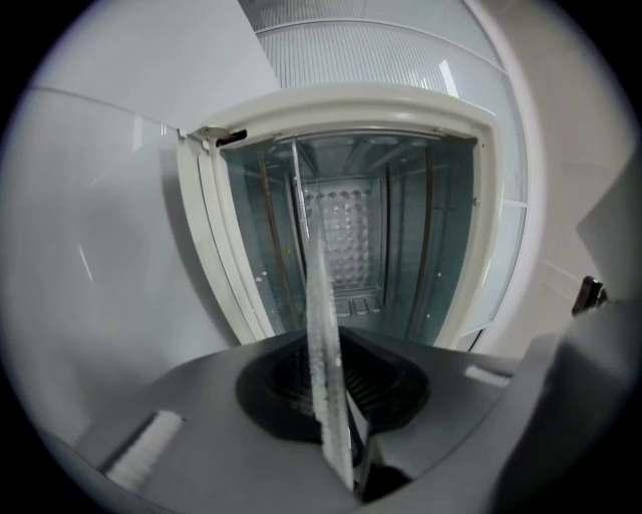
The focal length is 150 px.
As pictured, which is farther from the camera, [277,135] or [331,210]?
[331,210]

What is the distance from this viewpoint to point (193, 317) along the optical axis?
9.1 centimetres

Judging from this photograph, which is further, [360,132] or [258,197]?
[258,197]

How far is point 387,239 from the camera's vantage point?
0.995 feet

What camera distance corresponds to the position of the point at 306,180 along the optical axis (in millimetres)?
289

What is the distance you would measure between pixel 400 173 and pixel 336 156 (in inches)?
5.10

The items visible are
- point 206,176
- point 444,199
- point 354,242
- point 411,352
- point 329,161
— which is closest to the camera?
point 411,352

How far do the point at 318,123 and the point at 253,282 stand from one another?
5.42 inches

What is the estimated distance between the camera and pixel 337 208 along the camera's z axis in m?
0.33

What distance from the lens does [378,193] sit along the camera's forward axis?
30.3 cm

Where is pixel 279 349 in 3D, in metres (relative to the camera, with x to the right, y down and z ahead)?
(-0.024, 0.051, 0.071)

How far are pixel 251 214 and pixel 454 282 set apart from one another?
24.0 centimetres

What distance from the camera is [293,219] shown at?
0.29m

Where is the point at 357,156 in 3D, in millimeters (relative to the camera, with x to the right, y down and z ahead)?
(39, -114, 154)

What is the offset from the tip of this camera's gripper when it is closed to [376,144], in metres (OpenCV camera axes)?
(0.040, -0.154, 0.005)

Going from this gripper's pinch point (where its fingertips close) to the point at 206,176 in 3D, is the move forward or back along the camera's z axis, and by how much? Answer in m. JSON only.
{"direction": "back", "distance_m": 0.029}

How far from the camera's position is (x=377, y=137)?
0.327ft

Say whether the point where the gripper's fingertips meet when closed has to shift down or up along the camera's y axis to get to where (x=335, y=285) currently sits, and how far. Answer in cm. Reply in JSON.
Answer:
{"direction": "down", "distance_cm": 3.1}

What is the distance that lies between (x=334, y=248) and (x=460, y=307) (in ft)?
0.91

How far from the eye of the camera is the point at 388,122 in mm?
77

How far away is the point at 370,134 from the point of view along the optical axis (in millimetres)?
95

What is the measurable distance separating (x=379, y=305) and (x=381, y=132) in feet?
1.15

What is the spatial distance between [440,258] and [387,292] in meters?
0.20

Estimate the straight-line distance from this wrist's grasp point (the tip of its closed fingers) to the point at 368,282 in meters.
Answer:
0.31

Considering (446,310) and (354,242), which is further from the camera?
(354,242)

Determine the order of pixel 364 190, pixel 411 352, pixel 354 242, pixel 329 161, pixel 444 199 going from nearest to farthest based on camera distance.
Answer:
pixel 411 352
pixel 444 199
pixel 329 161
pixel 364 190
pixel 354 242

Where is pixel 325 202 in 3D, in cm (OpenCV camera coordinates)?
(0.4, -11.6, 32.2)
